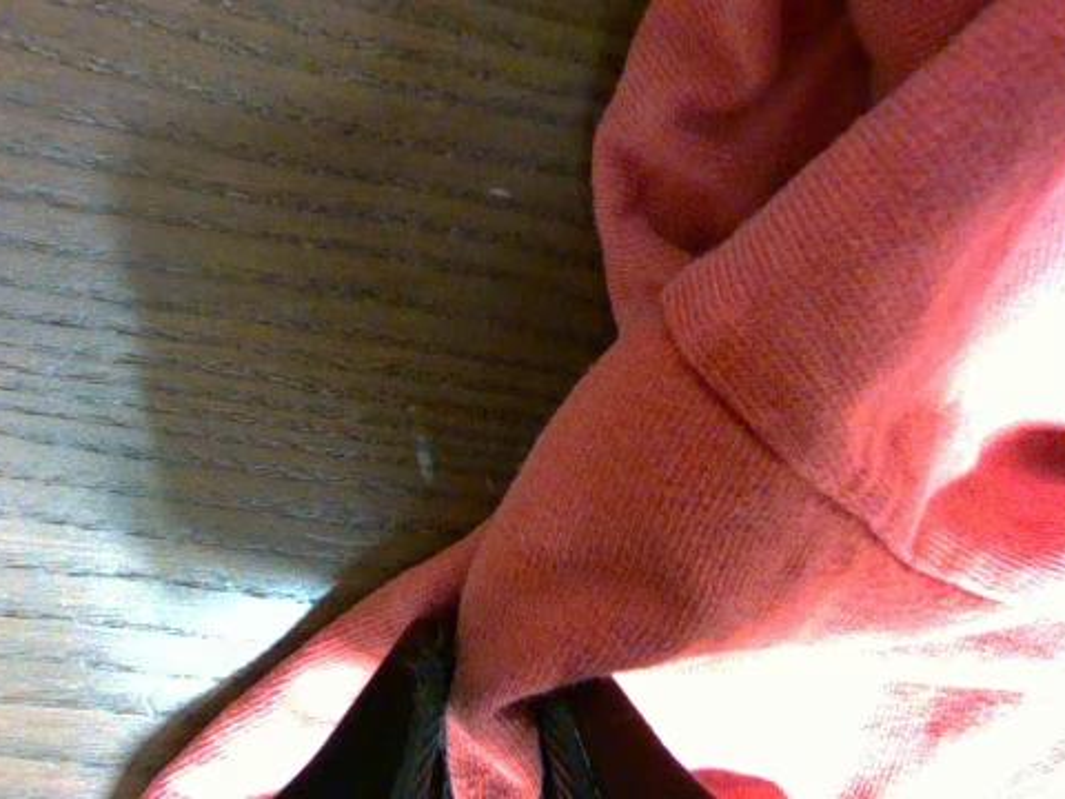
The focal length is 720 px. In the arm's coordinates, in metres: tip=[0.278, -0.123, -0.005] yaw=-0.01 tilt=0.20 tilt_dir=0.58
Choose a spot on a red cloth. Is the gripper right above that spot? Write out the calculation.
Red cloth: pixel (837, 529)
Where the gripper would land: (484, 656)
Gap right in the picture ≈ 0.040 m
Gap up in the picture ≈ 0.022 m
Picture right, in the arm's axes = (cos(yaw), sin(yaw)) = (cos(-0.01), sin(-0.01)) = (1.000, -0.010)
Picture up, in the arm's axes = (-sin(yaw), cos(yaw)) = (0.010, 1.000)
Move = gap right · picture right + gap up · picture up = 0.040 · (1.000, -0.010) + 0.022 · (0.010, 1.000) = (0.040, 0.022) m
Target = tip + move = (0.278, -0.123) + (0.040, 0.022) = (0.318, -0.101) m
Length of the move = √(0.040² + 0.022²) = 0.046 m
Lined up (within 0.02 m)? 0.046 ≥ 0.02, so no
